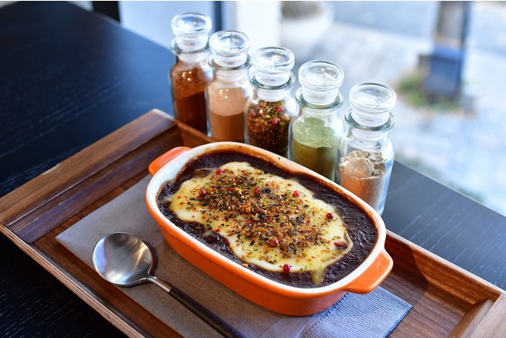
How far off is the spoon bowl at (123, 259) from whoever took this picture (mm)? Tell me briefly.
Looks like 717 millimeters.

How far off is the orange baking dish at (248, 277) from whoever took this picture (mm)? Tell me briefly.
Looks like 654 millimeters.

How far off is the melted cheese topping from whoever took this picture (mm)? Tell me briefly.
Looks like 705 millimeters.

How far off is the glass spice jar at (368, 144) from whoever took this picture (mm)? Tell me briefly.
Looks like 725 millimeters.

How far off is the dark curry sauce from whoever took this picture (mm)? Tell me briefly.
Looks like 725 millimeters.

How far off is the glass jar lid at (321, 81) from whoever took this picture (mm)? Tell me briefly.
Looks like 721 millimeters.

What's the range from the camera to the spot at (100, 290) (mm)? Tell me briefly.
The camera is 703 millimeters from the spot at (100, 290).

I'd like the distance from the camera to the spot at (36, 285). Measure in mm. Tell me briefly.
It's about 723 millimeters away.

